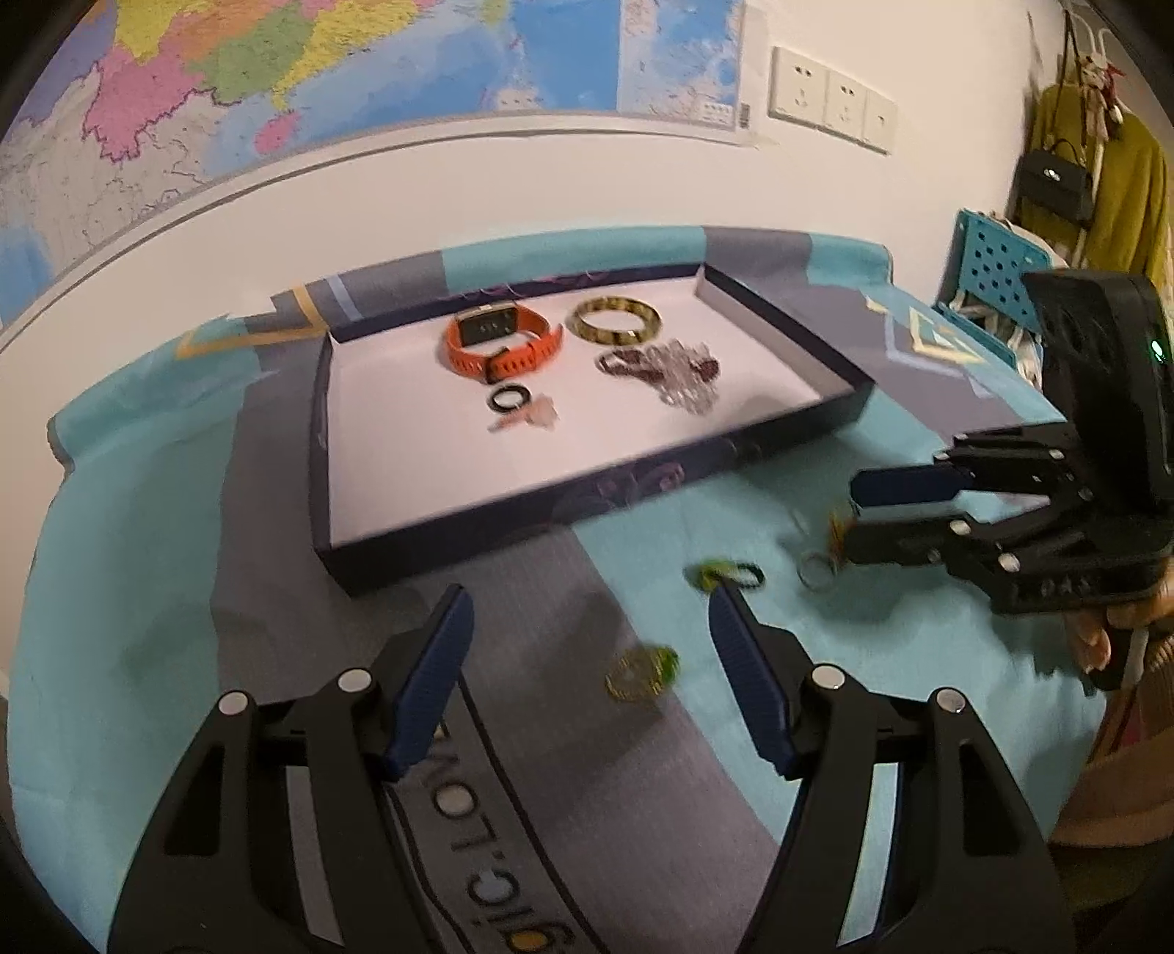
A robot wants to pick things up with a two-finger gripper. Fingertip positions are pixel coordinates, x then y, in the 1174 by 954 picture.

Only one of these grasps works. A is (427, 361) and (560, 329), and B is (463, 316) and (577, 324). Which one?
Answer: A

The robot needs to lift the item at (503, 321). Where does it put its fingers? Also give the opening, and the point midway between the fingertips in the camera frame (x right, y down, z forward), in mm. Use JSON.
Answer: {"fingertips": [[434, 357], [576, 341]], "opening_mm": 90, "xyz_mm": [-53, -79, 271]}

